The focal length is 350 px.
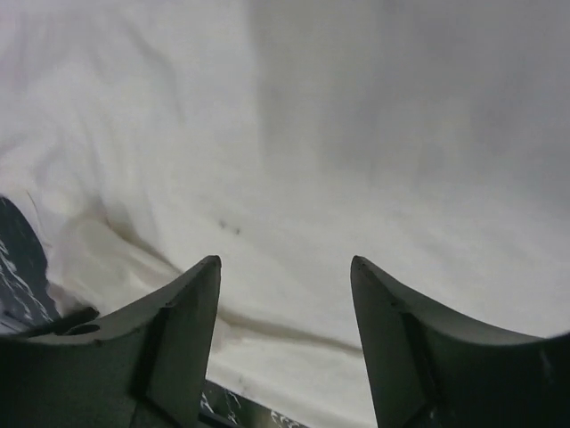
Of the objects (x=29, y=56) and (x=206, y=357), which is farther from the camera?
(x=29, y=56)

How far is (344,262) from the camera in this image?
0.216 meters

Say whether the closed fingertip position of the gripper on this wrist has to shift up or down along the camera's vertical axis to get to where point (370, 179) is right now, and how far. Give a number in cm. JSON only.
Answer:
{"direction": "up", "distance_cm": 3.9}

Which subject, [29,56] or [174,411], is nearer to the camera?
[174,411]

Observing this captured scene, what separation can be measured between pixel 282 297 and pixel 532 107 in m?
0.188

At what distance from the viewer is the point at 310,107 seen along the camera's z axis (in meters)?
0.173

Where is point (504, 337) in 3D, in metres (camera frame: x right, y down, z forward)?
(0.039, 0.022, 0.063)

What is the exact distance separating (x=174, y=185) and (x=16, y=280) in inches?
15.02

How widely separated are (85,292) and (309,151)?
30.5 centimetres

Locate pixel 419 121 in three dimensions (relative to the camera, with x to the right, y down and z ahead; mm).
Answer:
(59, -43, 156)

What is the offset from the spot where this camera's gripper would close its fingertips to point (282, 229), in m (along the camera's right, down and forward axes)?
(-0.002, -0.012, 0.073)

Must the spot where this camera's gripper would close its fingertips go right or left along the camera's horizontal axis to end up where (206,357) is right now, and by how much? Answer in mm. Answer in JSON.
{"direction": "left", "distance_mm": 28}

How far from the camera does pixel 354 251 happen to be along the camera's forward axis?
208 millimetres

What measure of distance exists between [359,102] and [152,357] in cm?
13.6

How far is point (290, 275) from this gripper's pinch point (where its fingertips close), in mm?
94

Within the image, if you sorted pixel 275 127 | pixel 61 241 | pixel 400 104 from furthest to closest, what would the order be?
pixel 61 241
pixel 275 127
pixel 400 104

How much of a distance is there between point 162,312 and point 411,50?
0.136 meters

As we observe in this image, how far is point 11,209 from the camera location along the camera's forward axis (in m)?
0.364

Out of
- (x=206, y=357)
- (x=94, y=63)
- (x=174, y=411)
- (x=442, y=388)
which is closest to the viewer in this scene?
(x=442, y=388)

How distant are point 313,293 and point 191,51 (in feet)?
0.547

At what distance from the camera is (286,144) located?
0.621 feet

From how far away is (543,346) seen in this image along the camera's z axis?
0.042 metres

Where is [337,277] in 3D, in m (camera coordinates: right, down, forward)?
(0.032, 0.038, 0.225)

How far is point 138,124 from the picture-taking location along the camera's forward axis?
226 mm

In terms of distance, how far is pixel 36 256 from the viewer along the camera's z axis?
0.401m

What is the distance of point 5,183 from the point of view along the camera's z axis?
1.116 feet
